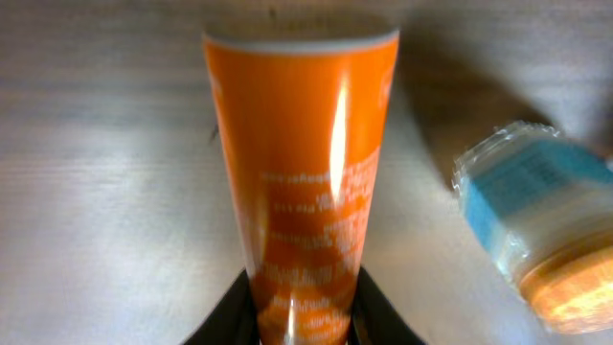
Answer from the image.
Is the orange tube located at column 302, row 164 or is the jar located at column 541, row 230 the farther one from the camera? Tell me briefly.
The jar is further.

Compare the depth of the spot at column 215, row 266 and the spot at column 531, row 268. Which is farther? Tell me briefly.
The spot at column 215, row 266 is further away.

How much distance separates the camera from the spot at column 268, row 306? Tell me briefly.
Roughly 72 mm from the viewpoint.

